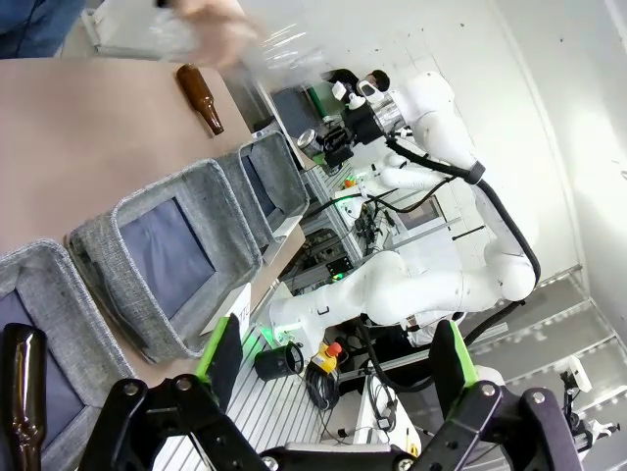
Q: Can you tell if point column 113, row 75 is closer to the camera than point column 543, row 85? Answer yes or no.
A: yes
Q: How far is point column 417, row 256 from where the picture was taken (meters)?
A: Somewhere near 1.92 m.
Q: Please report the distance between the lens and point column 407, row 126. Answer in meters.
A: Depth: 0.73 m.
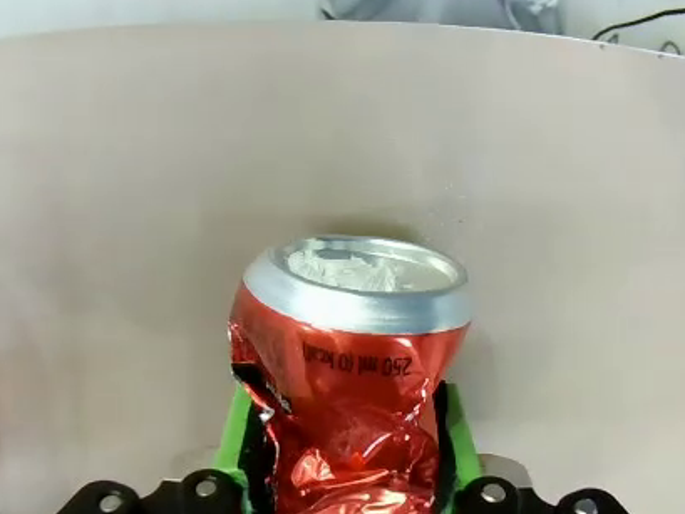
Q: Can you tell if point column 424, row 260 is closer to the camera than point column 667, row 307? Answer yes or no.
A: yes
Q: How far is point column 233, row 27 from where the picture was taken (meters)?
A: Somewhere near 0.14 m.
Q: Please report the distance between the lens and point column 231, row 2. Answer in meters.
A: Depth: 0.84 m.
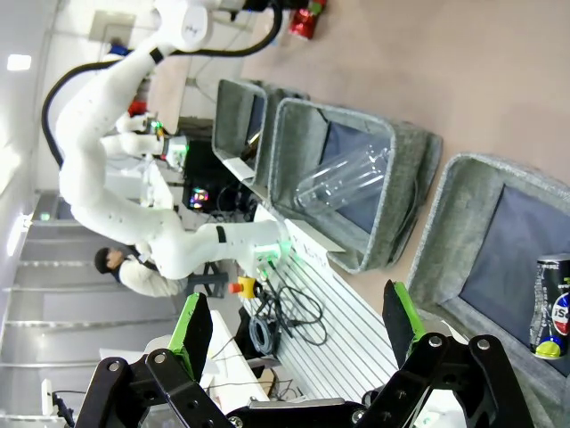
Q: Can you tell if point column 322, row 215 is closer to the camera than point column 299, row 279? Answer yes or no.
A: yes
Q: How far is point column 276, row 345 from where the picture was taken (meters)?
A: Somewhere near 1.05 m.
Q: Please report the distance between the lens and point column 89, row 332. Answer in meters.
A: Depth: 3.32 m.
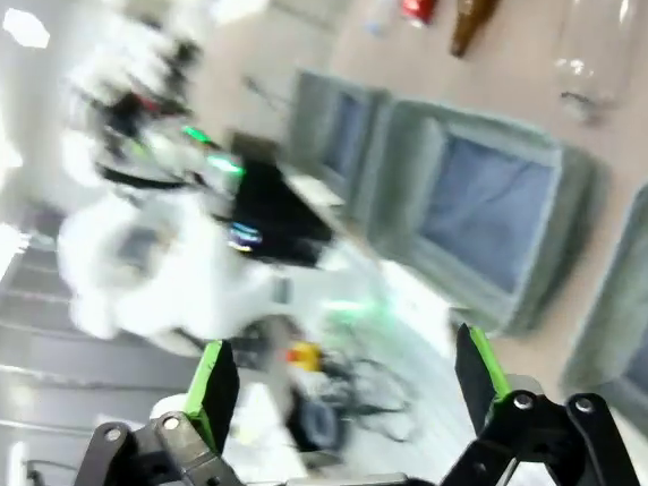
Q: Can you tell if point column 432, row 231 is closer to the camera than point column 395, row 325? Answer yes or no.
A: yes
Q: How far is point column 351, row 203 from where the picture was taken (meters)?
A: Somewhere near 0.68 m.
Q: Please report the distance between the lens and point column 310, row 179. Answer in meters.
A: Depth: 0.87 m.
